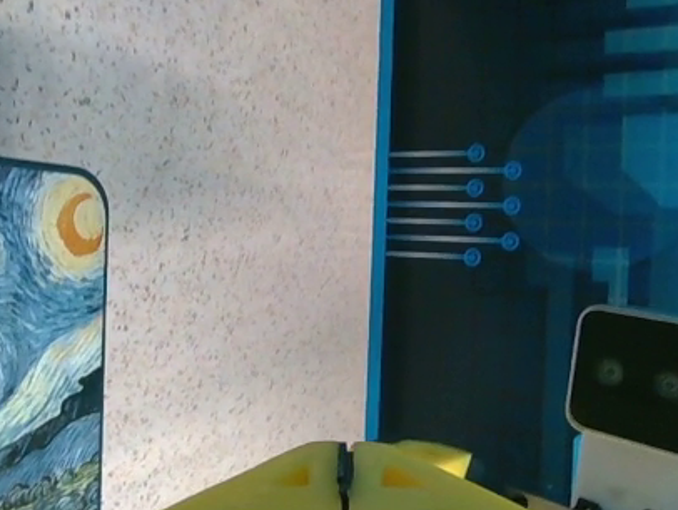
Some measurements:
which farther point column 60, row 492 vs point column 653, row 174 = point column 653, row 174
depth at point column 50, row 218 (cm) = 19
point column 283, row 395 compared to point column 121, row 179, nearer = point column 121, row 179
